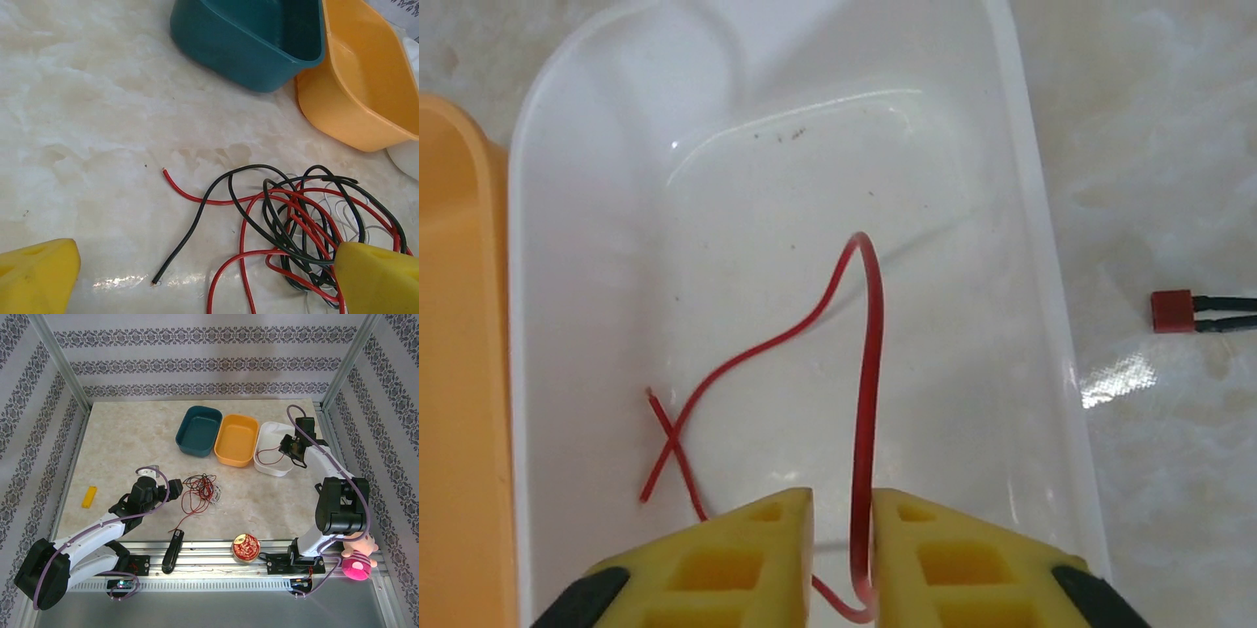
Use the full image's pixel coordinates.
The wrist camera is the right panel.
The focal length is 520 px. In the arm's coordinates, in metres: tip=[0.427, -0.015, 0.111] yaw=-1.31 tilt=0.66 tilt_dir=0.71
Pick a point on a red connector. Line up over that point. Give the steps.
Red connector: pixel (1170, 310)
Going straight down, the gripper lands at: (925, 453)
Error right in the image ≈ 0.080 m
Error up in the image ≈ 0.047 m
Image right, in the arm's axes = (cos(yaw), sin(yaw)) = (cos(-1.31), sin(-1.31)) = (0.258, -0.966)
Image up, in the arm's axes = (-sin(yaw), cos(yaw)) = (0.966, 0.258)
Move = error right × image right + error up × image up = 0.080 × (0.258, -0.966) + 0.047 × (0.966, 0.258) = (0.066, -0.065) m
New position = tip + move = (0.427, -0.015) + (0.066, -0.065) = (0.493, -0.080) m
Distance to move = √(0.066² + (-0.065)²) = 0.093 m
Lined up before the move (within 0.02 m)? 0.093 ≥ 0.02, so no
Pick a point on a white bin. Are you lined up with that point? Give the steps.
White bin: pixel (1034, 262)
Going straight down, the gripper lands at: (925, 453)
Error right in the image ≈ 0.036 m
Error up in the image ≈ 0.051 m
Image right, in the arm's axes = (cos(yaw), sin(yaw)) = (cos(-1.31), sin(-1.31)) = (0.258, -0.966)
Image up, in the arm's axes = (-sin(yaw), cos(yaw)) = (0.966, 0.258)
Move = error right × image right + error up × image up = 0.036 × (0.258, -0.966) + 0.051 × (0.966, 0.258) = (0.059, -0.022) m
New position = tip + move = (0.427, -0.015) + (0.059, -0.022) = (0.486, -0.037) m
Distance to move = √(0.059² + (-0.022)²) = 0.063 m
Lined up (within 0.02 m)? 0.063 ≥ 0.02, so no
